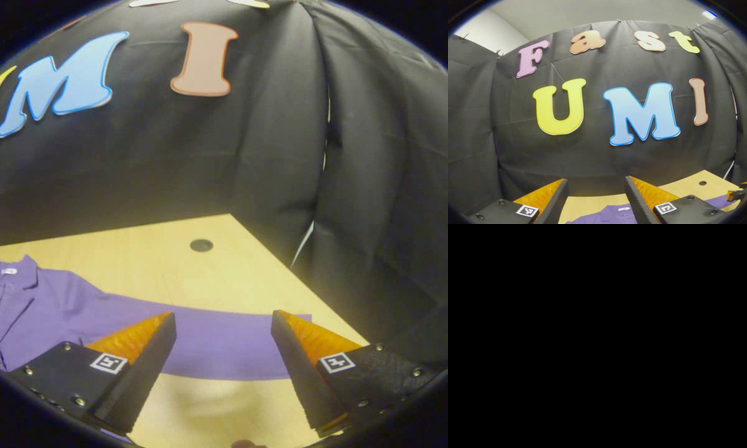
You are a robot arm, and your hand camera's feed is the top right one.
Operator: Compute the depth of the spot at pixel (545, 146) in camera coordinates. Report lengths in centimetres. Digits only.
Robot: 70
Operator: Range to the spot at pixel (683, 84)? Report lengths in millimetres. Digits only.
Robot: 640
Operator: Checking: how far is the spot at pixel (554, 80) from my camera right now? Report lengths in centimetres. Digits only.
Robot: 76
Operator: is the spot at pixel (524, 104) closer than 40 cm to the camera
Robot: Nope.
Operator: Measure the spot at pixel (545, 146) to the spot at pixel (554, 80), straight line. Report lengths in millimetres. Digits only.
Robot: 495
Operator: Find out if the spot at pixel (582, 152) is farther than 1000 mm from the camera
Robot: Nope.
